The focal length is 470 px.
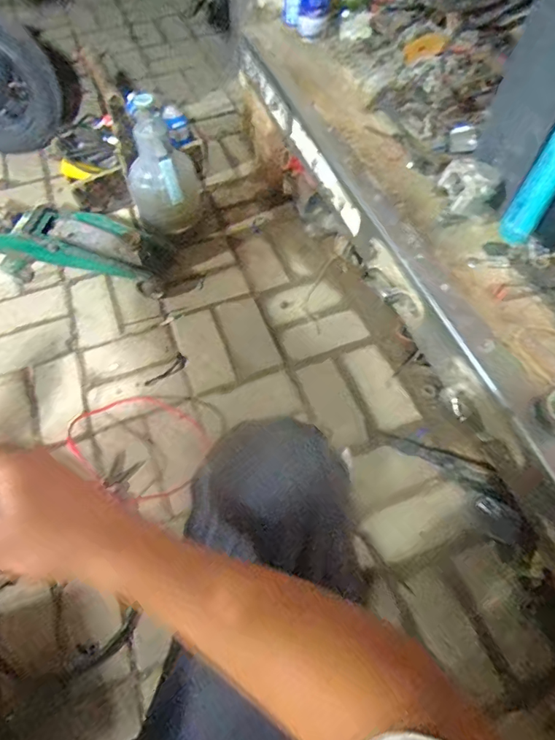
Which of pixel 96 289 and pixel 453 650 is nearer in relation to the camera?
pixel 453 650

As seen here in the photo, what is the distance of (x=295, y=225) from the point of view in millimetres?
1093

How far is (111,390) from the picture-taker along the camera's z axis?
0.922 m

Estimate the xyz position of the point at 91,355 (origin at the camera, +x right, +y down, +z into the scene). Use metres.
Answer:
(-0.385, -0.032, 0.962)

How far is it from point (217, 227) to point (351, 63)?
0.445 m

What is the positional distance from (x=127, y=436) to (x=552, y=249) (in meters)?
0.759

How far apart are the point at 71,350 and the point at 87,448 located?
23.2 cm

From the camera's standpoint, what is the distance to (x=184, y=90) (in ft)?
4.704

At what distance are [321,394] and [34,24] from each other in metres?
1.752

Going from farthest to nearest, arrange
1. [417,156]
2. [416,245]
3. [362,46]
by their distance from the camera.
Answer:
[362,46] > [417,156] > [416,245]

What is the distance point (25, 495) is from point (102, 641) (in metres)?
0.560

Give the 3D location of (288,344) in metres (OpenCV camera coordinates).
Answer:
(0.022, -0.053, 0.967)

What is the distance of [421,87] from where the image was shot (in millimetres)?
867

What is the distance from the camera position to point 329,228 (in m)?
1.053

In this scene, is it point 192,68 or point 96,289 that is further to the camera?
point 192,68

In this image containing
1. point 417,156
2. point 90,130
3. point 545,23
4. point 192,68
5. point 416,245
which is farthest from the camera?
point 192,68

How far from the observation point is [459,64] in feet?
2.801

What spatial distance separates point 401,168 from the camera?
77.1cm

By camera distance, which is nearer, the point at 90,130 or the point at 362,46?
the point at 362,46

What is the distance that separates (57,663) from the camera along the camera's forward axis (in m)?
0.718

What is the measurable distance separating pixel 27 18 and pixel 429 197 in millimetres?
1699

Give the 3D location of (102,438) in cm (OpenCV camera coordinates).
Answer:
(-32.8, 12.6, 88.2)

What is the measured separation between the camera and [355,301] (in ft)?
3.355
